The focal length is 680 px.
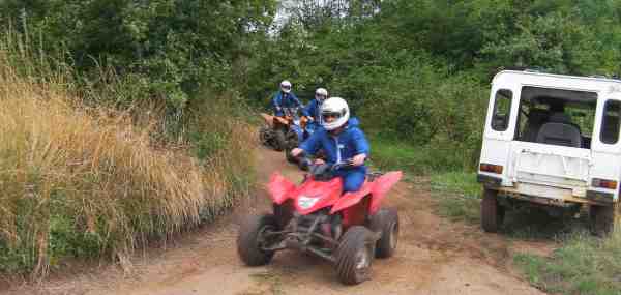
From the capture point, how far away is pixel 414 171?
14398 millimetres

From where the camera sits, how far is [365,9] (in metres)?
24.0

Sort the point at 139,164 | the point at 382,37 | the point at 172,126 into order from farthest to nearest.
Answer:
1. the point at 382,37
2. the point at 172,126
3. the point at 139,164

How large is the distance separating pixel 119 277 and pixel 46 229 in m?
0.85

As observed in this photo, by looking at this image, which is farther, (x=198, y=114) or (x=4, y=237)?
(x=198, y=114)

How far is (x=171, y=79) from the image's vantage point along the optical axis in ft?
28.4

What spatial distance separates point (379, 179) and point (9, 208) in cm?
368

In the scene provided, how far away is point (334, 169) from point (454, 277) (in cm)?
160

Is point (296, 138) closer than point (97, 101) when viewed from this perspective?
No

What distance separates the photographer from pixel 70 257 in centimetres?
662

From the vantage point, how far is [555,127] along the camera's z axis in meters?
8.97

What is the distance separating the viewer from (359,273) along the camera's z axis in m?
6.33

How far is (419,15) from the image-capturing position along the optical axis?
2212 centimetres

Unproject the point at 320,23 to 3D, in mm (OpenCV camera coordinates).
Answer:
(347, -4381, 24062)

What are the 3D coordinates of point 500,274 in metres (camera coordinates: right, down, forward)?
(1.94, 1.30, 6.98)

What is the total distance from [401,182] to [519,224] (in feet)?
11.5

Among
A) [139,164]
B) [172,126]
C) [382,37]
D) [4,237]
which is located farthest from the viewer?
[382,37]

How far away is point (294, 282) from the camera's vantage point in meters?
6.44

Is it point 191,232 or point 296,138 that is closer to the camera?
point 191,232

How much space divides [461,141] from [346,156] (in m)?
8.78

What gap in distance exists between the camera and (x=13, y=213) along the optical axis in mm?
6281

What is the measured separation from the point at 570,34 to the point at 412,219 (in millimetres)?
10474

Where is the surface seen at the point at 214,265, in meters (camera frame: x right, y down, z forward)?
(-0.98, 1.21, 7.02)
